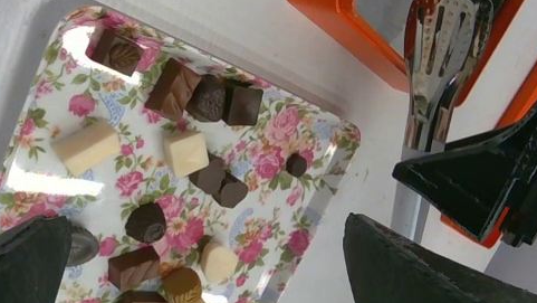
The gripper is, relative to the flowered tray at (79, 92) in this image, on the right.
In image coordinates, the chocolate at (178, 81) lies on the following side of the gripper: left.
